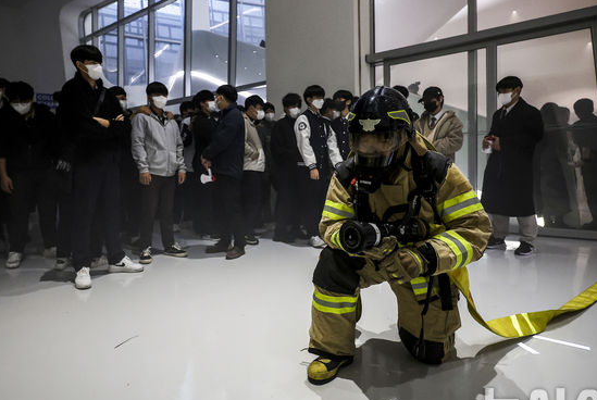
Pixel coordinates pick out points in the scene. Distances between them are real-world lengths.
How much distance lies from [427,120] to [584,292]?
2242 mm

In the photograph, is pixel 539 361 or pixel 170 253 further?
pixel 170 253

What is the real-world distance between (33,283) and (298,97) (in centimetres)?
316

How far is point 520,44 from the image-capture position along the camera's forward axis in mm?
4561

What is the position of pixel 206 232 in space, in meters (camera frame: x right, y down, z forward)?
(-1.15, 0.39, 4.82)

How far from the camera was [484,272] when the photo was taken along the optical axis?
10.5 feet

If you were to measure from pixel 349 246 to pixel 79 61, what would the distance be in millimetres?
2370

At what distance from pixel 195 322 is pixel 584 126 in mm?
4369

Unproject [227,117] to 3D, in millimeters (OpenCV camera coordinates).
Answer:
(-667, -769, 3644)

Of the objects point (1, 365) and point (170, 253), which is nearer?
point (1, 365)

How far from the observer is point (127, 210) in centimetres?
441

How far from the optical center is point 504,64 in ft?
15.3

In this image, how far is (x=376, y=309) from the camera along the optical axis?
241 cm

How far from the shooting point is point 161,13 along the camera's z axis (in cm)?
882

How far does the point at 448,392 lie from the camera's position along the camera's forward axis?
1506 mm

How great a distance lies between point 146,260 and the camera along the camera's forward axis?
347cm

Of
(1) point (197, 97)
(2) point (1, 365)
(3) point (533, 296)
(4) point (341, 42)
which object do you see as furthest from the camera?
(4) point (341, 42)

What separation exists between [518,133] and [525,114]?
7.1 inches

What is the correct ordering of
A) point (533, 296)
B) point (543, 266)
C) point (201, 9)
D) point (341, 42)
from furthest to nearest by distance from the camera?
point (201, 9) → point (341, 42) → point (543, 266) → point (533, 296)

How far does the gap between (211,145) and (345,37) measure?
9.45 feet

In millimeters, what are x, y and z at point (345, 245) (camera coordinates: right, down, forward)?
(154, 150, 1333)

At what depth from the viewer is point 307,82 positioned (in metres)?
5.78

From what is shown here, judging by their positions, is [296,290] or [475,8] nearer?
[296,290]
